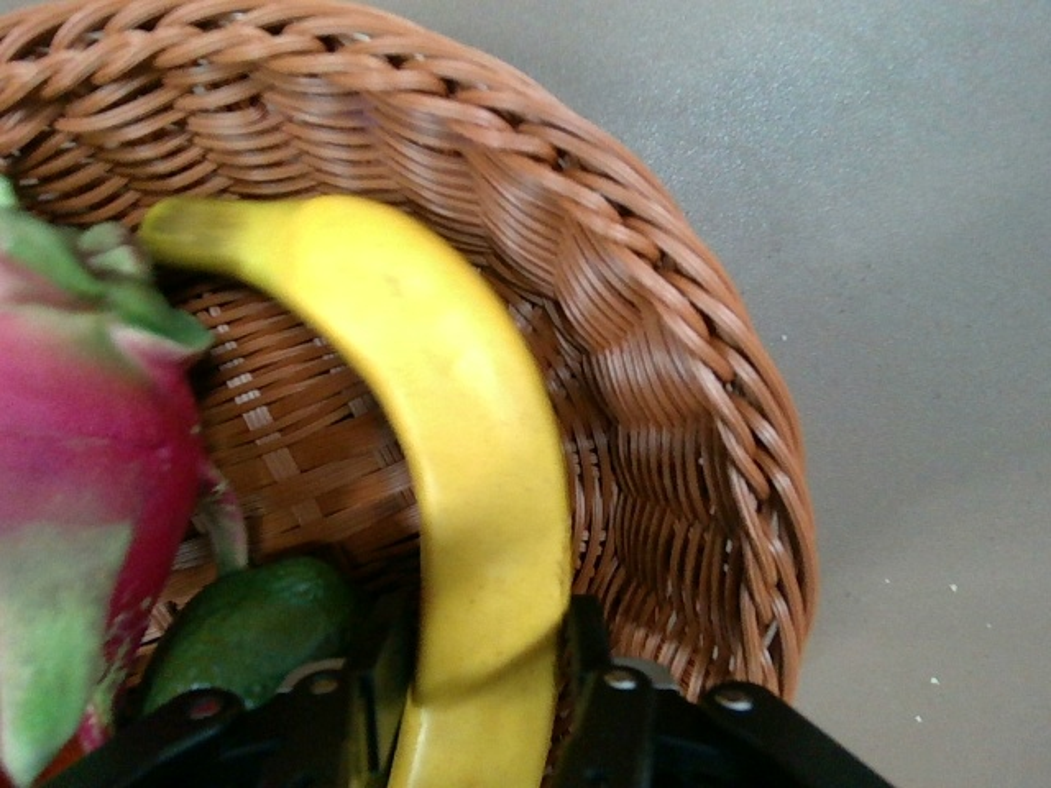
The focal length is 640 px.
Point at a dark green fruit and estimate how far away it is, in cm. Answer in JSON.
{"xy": [255, 634], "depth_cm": 13.9}
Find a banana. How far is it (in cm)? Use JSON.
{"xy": [467, 475], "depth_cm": 13.7}
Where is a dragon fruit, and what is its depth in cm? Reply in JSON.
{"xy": [84, 458], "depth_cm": 10.9}
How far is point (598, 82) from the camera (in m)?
0.178
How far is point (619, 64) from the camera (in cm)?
17.7
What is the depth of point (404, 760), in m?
0.134
